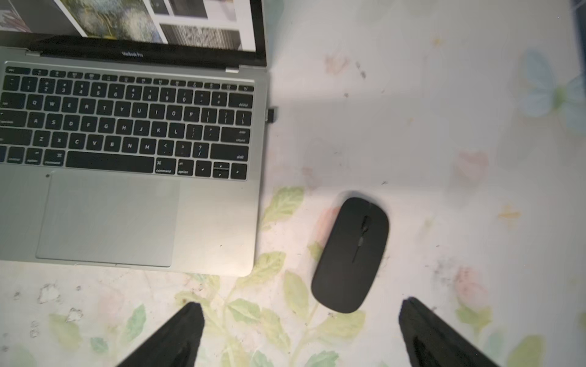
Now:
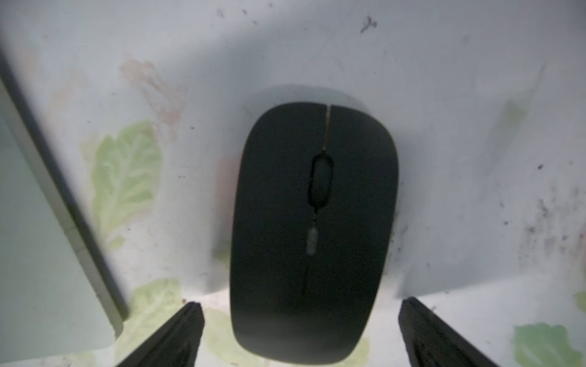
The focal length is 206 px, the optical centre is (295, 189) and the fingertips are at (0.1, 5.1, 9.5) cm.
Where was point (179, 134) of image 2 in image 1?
[312, 194]
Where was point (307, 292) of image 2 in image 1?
[354, 261]
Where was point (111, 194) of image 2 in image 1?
[275, 207]
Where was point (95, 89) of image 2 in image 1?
[289, 171]
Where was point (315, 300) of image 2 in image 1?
[356, 266]
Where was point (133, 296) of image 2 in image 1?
[260, 257]
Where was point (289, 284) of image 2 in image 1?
[346, 258]
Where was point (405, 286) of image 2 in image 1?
[385, 285]
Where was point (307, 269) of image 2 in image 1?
[357, 251]
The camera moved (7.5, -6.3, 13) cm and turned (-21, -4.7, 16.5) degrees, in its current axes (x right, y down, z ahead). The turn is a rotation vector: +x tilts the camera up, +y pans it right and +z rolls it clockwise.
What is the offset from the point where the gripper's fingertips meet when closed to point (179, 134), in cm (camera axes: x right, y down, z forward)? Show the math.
In image 1: (312, 194)
Lens distortion: small
With the camera's turn undone = (312, 194) rotated by (21, 4.7, -16.5) degrees = (320, 108)
Parallax in x = 320 - 179 = 141 px
Pixels from centre = 320 - 295 = 25 px
Depth = (focal length × move right - pixels from centre × move ahead) / parallax = (206 × 7.5 - 25 × 13) / 141 = (1545 - 325) / 141 = 1220 / 141 = 8.7 cm
Right of the camera = (x - centre x) × depth / focal length = (179 - 295) × 8.7 / 206 = -4.9 cm
Down from the camera = (y - centre y) × depth / focal length = (134 - 189) × 8.7 / 206 = -2.3 cm
Offset = (right, down, depth) - fingertips = (-4.9, -2.3, 8.7) - (0.1, 5.1, 9.5) = (-5.0, -7.4, -0.8) cm
Between the fingers? no
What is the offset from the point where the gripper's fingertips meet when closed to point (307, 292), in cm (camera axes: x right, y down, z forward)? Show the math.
In image 1: (354, 261)
Lens distortion: small
With the camera's turn undone = (354, 261) rotated by (21, 4.7, -16.5) degrees = (377, 163)
Parallax in y = 163 - 292 = -129 px
Pixels from centre = 163 - 189 = -26 px
Depth = (focal length × move down - pixels from centre × move ahead) / parallax = (206 × (-6.3) - (-26) × 13) / (-129) = (-1297.8 - (-338)) / (-129) = -959.8 / (-129) = 7.4 cm
Right of the camera ≈ 0.4 cm
Down from the camera ≈ 3.5 cm
Offset = (right, down, depth) - fingertips = (0.4, 3.5, 7.4) - (0.1, 5.1, 9.5) = (0.3, -1.6, -2.1) cm
Between the fingers? no
